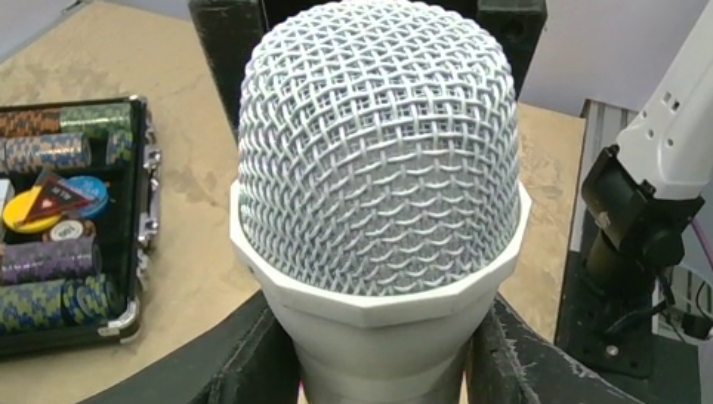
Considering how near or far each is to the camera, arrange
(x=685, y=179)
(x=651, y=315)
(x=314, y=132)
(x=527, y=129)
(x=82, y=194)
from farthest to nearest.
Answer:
(x=527, y=129) > (x=82, y=194) > (x=651, y=315) > (x=685, y=179) > (x=314, y=132)

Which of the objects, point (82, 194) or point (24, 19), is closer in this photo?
point (82, 194)

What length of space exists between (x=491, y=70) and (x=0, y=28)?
900 mm

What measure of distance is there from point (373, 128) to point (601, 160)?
465mm

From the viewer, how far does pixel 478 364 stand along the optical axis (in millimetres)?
108

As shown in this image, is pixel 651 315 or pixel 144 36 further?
pixel 144 36

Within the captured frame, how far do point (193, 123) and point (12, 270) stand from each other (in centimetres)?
26.8

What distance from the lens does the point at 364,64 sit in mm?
87

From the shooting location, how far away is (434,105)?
0.084 metres

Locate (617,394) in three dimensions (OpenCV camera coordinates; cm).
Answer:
(3.5, 2.5, 8.1)

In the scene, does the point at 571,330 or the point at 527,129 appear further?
the point at 527,129

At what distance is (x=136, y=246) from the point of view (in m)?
0.559

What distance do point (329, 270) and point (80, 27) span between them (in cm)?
90.1

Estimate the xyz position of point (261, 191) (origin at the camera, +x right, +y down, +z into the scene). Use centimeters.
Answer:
(-1.3, -0.2, 9.4)

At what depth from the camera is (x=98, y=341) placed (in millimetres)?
518

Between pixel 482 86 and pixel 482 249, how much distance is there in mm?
24

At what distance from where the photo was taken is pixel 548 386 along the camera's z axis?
0.083 m

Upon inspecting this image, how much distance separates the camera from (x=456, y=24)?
9.4 centimetres

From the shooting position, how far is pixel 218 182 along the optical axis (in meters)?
0.676

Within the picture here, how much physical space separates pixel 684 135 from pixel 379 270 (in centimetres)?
41.5

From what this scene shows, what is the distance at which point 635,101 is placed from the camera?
77.3 centimetres

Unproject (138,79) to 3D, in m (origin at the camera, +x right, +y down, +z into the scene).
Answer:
(-0.264, -0.151, 0.800)

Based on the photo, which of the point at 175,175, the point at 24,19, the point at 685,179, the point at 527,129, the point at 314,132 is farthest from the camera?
the point at 24,19
